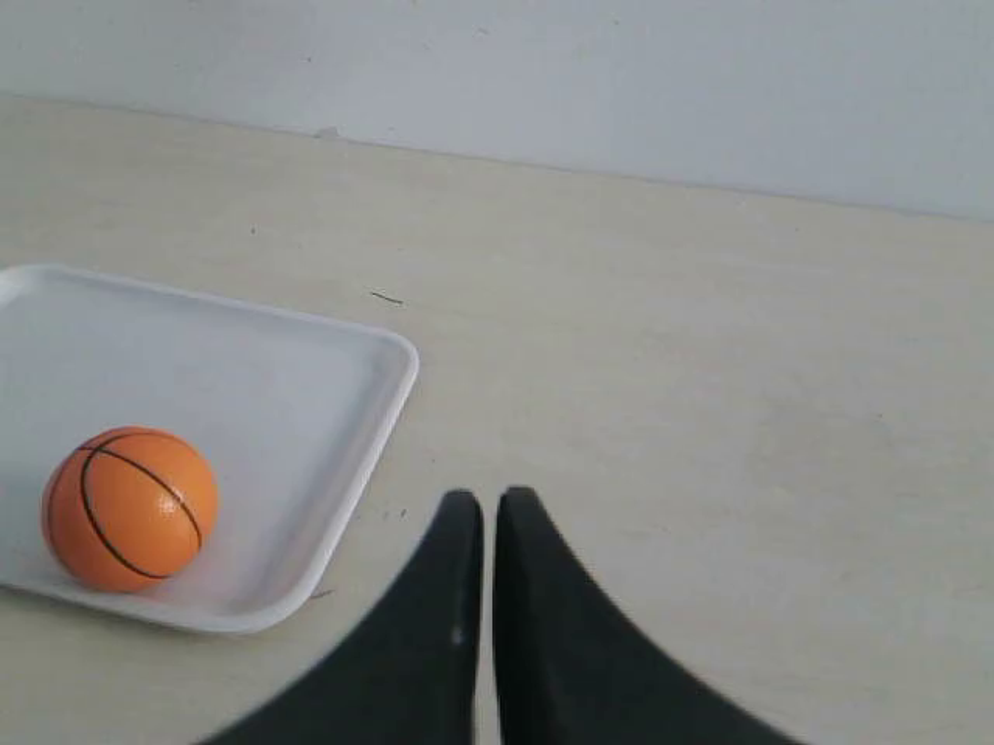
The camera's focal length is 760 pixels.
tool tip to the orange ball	8 in
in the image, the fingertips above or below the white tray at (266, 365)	below
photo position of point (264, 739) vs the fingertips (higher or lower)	lower
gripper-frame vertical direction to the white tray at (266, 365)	down
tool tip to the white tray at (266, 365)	13 in
